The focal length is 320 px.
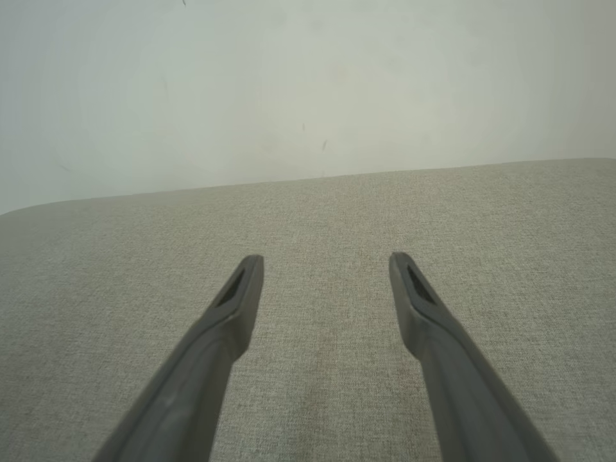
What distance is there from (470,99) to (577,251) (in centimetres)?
33.6

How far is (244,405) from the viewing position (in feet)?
0.571

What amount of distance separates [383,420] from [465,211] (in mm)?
201

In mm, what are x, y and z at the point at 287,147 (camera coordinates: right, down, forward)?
(-36, -148, 564)

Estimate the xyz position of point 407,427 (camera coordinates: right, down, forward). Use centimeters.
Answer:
(4.9, 9.6, 14.9)

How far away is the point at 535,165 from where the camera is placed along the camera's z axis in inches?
14.26

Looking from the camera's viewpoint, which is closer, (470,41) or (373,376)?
(373,376)

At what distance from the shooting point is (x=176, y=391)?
63 millimetres

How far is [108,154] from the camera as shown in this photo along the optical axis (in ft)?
2.091

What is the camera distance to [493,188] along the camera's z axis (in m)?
0.317

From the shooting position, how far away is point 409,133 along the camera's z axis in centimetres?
51.2

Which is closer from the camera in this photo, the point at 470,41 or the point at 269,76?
the point at 470,41

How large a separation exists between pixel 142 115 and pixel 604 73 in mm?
746

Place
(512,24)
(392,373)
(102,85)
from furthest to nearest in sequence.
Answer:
(102,85)
(512,24)
(392,373)

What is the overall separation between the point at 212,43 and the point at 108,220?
12.12 inches

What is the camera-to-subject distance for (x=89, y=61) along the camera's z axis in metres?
0.544

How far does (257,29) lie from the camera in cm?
47.1

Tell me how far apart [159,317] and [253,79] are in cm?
41.1

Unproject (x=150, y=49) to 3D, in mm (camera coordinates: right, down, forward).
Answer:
(-249, -289, 515)

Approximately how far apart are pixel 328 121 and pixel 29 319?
17.60 inches

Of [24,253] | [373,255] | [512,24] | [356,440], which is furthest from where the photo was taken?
[512,24]

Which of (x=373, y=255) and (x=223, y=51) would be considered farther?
(x=223, y=51)

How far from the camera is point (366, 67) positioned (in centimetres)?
47.1
